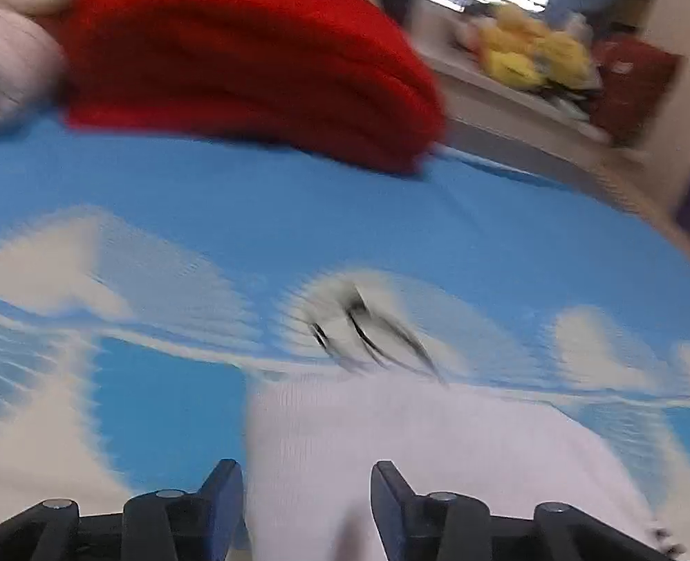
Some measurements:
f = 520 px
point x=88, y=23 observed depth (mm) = 536
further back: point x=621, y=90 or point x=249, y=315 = point x=621, y=90
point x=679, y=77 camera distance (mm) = 1299
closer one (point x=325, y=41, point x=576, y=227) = point x=325, y=41
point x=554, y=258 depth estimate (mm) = 760
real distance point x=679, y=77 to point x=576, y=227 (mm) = 923
